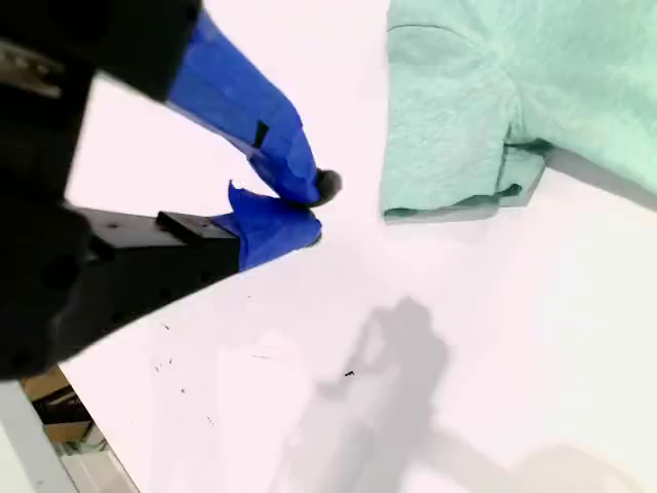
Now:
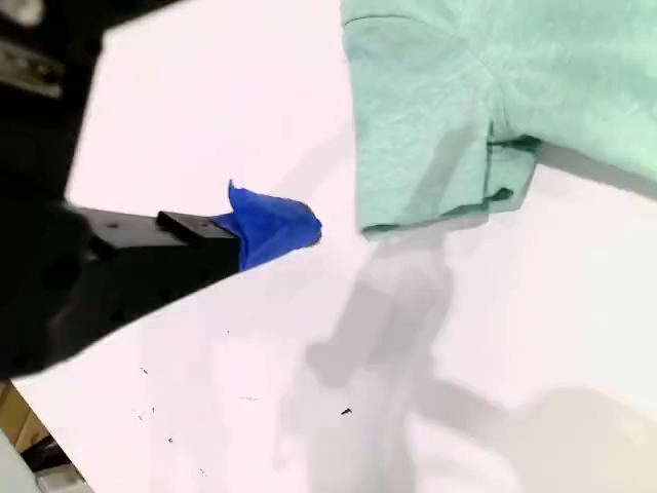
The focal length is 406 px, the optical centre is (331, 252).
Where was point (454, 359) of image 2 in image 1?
[452, 334]
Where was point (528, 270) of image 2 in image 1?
[527, 260]
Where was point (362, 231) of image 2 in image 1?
[383, 215]
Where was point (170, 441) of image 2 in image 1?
[183, 391]
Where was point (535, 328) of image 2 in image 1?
[527, 311]
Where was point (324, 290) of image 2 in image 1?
[343, 265]
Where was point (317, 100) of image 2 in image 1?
[357, 95]
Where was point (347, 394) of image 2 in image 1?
[352, 359]
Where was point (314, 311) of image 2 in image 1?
[331, 283]
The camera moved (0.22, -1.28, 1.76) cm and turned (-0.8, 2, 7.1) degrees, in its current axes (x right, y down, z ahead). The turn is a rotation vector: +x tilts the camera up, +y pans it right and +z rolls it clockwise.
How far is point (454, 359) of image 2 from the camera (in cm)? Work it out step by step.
In image 1: (452, 334)
Lens distortion: small
Without the rotation = (452, 334) rotated by (0.8, -2, -7.1) degrees = (445, 313)
Disparity in y = 313 - 359 = -46 px
Pixels from centre = 313 - 252 = 61 px
Depth = (focal length * move down - pixels from centre * move ahead) / disparity = (406 * (-1.28) - 61 * 1.76) / (-46) = (-519.68 - 107.36) / (-46) = -627.04 / (-46) = 13.6 cm
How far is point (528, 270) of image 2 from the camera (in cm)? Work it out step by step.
In image 1: (527, 260)
Lens distortion: small
Without the rotation = (527, 260) rotated by (0.8, -2, -7.1) degrees = (509, 231)
Disparity in y = 231 - 270 = -39 px
Pixels from centre = 231 - 252 = -21 px
Depth = (focal length * move down - pixels from centre * move ahead) / disparity = (406 * (-1.28) - (-21) * 1.76) / (-39) = (-519.68 - (-36.96)) / (-39) = -482.72 / (-39) = 12.4 cm
